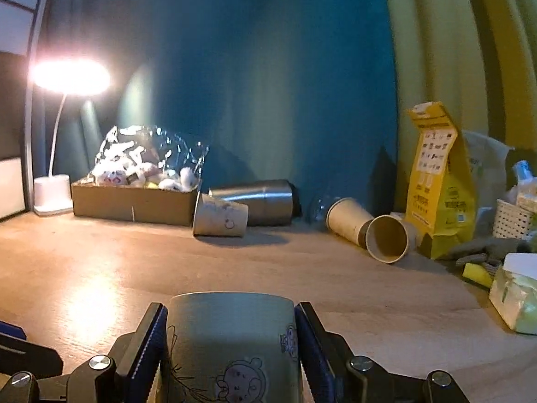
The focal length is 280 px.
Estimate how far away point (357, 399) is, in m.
0.07
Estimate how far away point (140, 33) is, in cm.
49.9
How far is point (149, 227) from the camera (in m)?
0.53
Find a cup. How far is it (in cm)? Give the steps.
Pixel: (216, 217)
Opposite edges: (194, 213), (247, 219)
Size in the image = sqrt((247 - 194)^2 + (219 - 213)^2) = 53 px
Actual size ≈ 8.8 cm
Distance = focal length * actual size / size in the image = 280 * 8.8 / 53 = 46.5 cm
